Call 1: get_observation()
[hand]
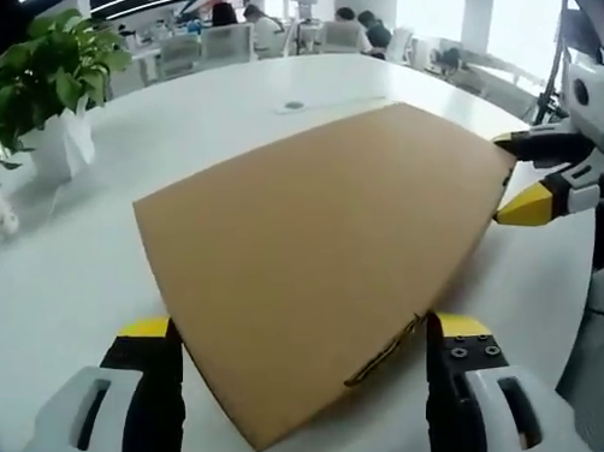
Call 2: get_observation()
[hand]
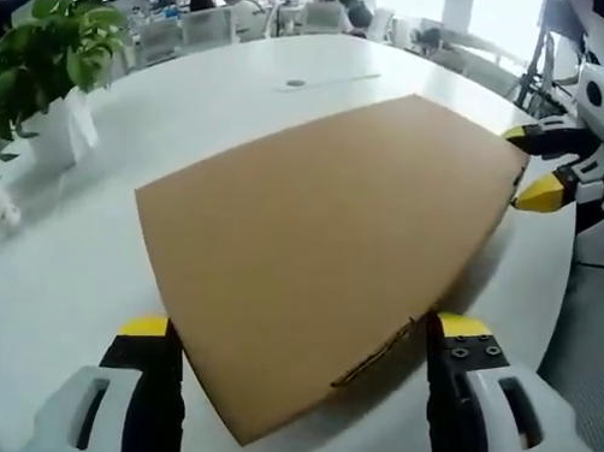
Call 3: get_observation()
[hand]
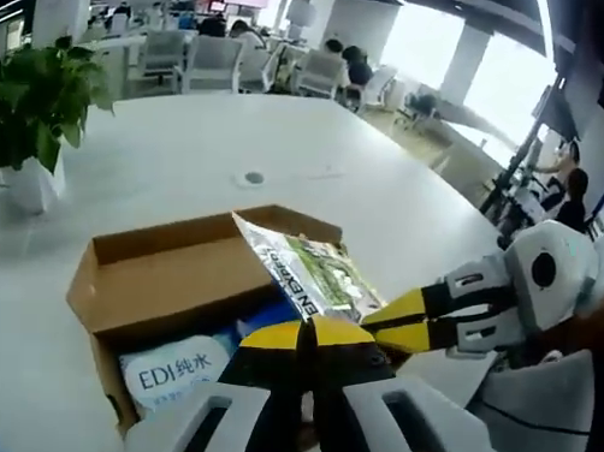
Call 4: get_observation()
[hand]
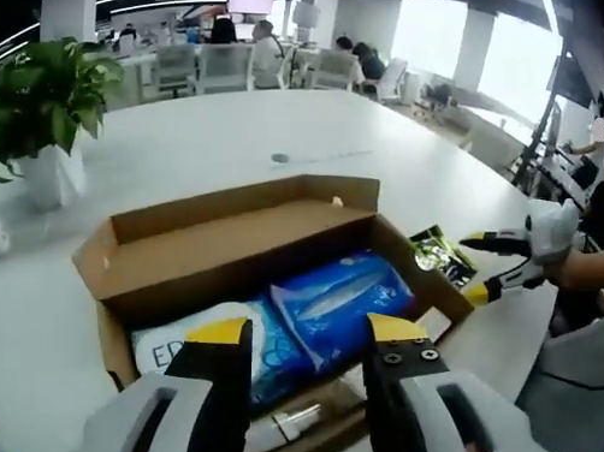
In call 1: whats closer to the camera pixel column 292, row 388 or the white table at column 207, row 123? pixel column 292, row 388
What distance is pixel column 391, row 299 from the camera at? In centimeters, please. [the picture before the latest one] 39.9
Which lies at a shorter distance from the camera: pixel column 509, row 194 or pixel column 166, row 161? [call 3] pixel column 166, row 161
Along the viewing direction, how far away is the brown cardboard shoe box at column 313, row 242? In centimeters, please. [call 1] 12.0
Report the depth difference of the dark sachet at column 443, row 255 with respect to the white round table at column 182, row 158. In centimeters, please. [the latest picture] -11.6
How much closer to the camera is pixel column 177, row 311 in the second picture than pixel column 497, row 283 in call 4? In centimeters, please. 16.7
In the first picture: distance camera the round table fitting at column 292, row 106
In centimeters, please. 47.0
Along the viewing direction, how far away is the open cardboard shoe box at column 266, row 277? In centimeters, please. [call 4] 23.4
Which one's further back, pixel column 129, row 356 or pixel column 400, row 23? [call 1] pixel column 400, row 23
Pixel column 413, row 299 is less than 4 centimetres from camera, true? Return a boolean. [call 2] false
